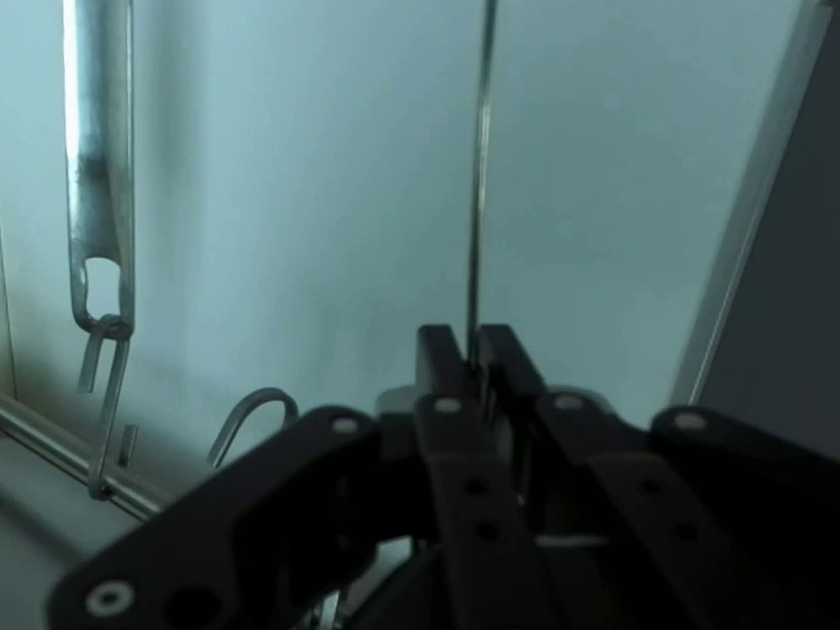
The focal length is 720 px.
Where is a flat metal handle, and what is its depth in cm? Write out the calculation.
Pixel: (97, 118)
Endpoints: (65, 130), (131, 129)
Apparent size = sqrt((131 - 65)^2 + (130 - 129)^2) = 66 px
Real size ≈ 1.9 cm
Distance = focal length * real size / apparent size = 720 * 1.9 / 66 = 20.7 cm
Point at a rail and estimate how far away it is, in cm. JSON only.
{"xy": [33, 429], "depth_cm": 30.0}
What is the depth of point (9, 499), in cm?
30.9
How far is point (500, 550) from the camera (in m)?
0.084
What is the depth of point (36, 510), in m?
0.304
